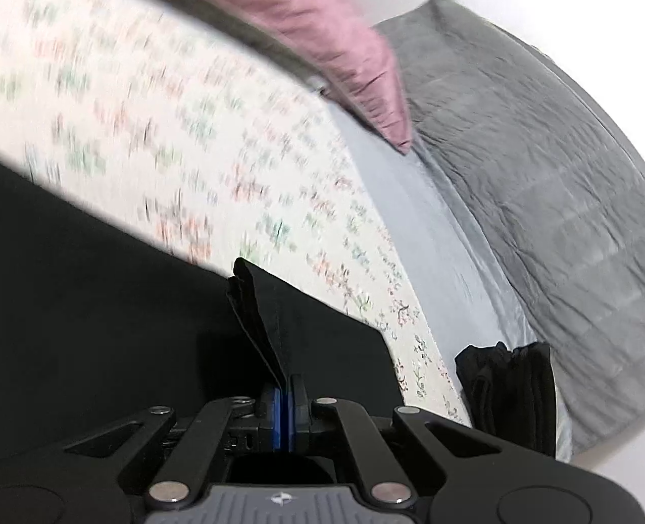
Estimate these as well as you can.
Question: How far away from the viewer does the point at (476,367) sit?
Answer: Around 18.9 in.

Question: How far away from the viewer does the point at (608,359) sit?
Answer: Around 27.5 in.

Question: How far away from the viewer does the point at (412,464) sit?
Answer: Around 3.0 in.

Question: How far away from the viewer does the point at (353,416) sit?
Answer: Around 3.6 in.

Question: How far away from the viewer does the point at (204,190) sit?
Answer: Around 11.2 in.

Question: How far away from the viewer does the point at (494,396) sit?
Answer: Around 17.0 in.

